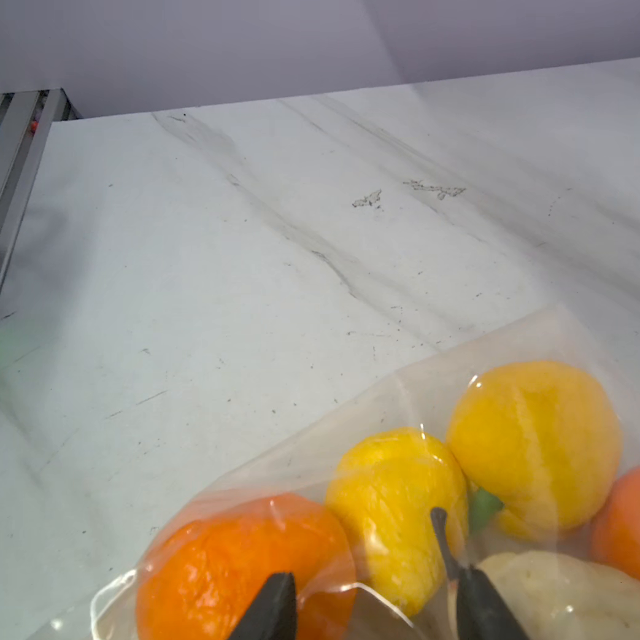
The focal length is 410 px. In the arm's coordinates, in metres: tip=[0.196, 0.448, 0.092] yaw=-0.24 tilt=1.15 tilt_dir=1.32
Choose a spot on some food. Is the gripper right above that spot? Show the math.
Food: at (535, 440)
Going straight down, the gripper lands at: (363, 615)
Gap right in the image: about 0.058 m
Gap up in the image: about 0.046 m
Image right, in the arm's axes = (cos(yaw), sin(yaw)) = (cos(-0.24), sin(-0.24)) = (0.971, -0.238)
Image up, in the arm's axes = (-sin(yaw), cos(yaw)) = (0.238, 0.971)
Move = gap right * image right + gap up * image up = 0.058 * (0.971, -0.238) + 0.046 * (0.238, 0.971) = (0.067, 0.031) m
New position = tip + move = (0.196, 0.448) + (0.067, 0.031) = (0.263, 0.479) m
Distance to move = sqrt(0.067^2 + 0.031^2) = 0.074 m
Lined up (within 0.02 m)? 0.074 >= 0.02, so no
